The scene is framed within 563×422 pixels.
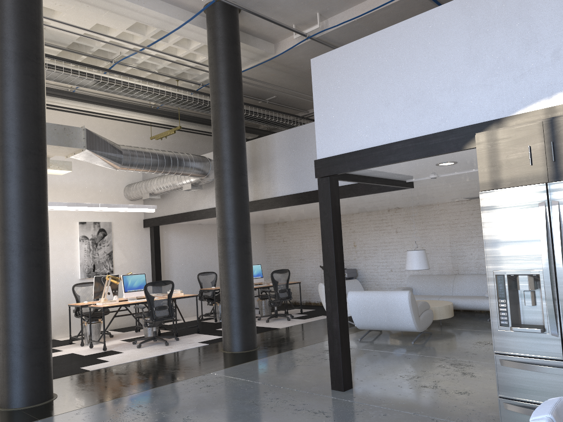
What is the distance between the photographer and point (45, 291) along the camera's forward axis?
531 centimetres

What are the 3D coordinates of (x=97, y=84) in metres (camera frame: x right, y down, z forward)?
(-3.29, -2.38, 8.68)

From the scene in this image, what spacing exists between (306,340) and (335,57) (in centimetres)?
458

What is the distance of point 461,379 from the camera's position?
510 cm

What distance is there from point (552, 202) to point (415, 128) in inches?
64.2

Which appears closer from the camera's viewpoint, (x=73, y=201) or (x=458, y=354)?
(x=458, y=354)

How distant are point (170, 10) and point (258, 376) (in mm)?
5644

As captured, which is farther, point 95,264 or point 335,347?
point 95,264

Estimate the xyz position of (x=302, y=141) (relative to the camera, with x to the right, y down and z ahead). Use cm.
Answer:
(35, -126, 798)

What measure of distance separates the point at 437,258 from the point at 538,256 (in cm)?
763

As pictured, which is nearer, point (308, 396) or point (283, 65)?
point (308, 396)

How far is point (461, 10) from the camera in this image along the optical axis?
412 cm

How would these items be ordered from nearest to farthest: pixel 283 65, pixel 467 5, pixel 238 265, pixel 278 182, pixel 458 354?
pixel 467 5, pixel 458 354, pixel 238 265, pixel 278 182, pixel 283 65

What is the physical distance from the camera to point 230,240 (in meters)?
7.37

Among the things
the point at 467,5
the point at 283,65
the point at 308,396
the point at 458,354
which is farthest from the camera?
the point at 283,65

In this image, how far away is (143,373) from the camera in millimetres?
6248

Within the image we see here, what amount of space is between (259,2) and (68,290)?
6.67 meters

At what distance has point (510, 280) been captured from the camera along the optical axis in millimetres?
3212

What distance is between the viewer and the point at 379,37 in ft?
15.3

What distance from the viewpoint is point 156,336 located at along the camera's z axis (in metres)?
8.38

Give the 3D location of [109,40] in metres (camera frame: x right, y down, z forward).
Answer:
(-2.93, -3.03, 8.30)

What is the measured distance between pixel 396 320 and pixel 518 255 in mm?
4222

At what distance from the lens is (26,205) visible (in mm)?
5219
